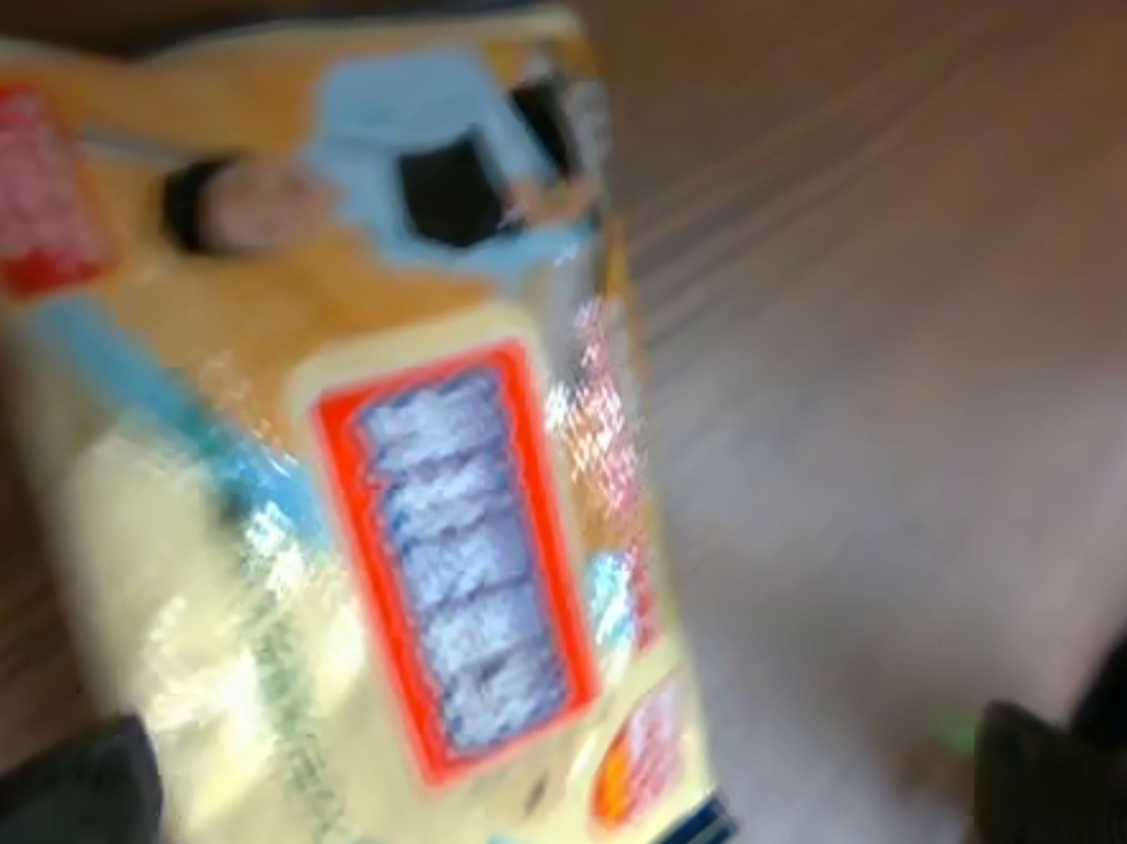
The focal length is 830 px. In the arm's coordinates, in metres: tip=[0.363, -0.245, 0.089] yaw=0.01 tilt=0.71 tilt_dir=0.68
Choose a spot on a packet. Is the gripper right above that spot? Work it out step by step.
Packet: at (388, 485)
Going straight down, the gripper lands at: (348, 626)
Offset right in the picture ≈ 0.005 m
Offset up in the picture ≈ 0.026 m
Picture right, in the arm's axes = (cos(yaw), sin(yaw)) = (cos(0.01), sin(0.01)) = (1.000, 0.010)
Picture up, in the arm's axes = (-sin(yaw), cos(yaw)) = (-0.010, 1.000)
Move = offset right · picture right + offset up · picture up = 0.005 · (1.000, 0.010) + 0.026 · (-0.010, 1.000) = (0.005, 0.026) m
New position = tip + move = (0.363, -0.245) + (0.005, 0.026) = (0.368, -0.219) m
Length of the move = √(0.005² + 0.026²) = 0.026 m
Lined up (within 0.02 m)? 0.026 ≥ 0.02, so no
